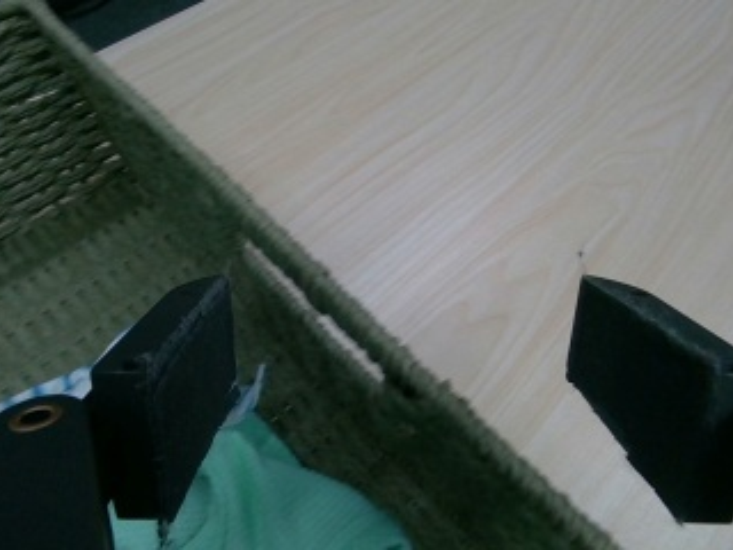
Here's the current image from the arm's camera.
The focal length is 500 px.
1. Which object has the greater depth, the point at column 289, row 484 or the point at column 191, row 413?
the point at column 289, row 484
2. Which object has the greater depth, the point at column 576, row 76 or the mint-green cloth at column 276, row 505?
the point at column 576, row 76
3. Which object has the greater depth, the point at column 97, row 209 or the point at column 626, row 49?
the point at column 626, row 49
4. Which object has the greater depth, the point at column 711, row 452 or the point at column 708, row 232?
the point at column 708, row 232
